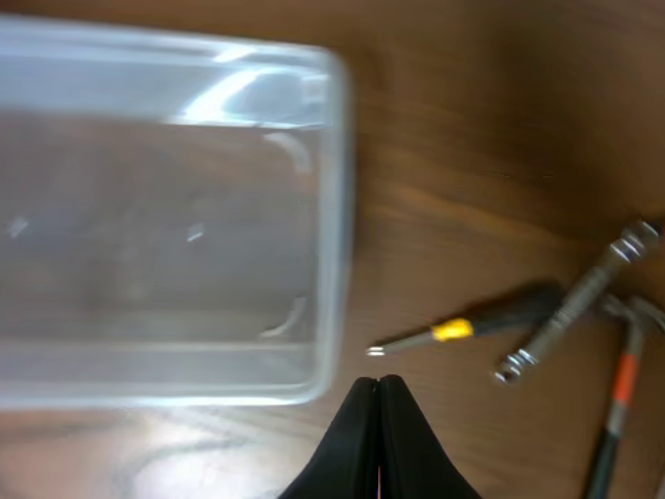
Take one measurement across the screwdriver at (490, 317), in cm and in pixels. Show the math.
Real span ≈ 15.1 cm
Edge pixels: (377, 355), (565, 293)
Apparent span = √((565 − 377)² + (355 − 293)²) = 198 px
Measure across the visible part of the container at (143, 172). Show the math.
Real span ≈ 26.6 cm
Edge pixels: (142, 29), (142, 404)
Apparent span = 404 − 29 = 375 px
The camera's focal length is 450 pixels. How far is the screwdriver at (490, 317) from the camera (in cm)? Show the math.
Distance from the camera = focal length × real span / apparent span = 450 × 15.1 / 198 = 34.3 cm
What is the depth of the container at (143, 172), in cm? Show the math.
Distance from the camera = focal length × real span / apparent span = 450 × 26.6 / 375 = 31.9 cm
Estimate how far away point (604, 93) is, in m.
0.357
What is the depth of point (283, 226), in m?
0.326
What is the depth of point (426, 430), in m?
0.068
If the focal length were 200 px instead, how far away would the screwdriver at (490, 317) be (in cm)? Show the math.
Distance from the camera = focal length × real span / apparent span = 200 × 15.1 / 198 = 15.3 cm
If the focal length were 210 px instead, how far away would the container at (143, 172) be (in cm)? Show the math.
Distance from the camera = focal length × real span / apparent span = 210 × 26.6 / 375 = 14.9 cm
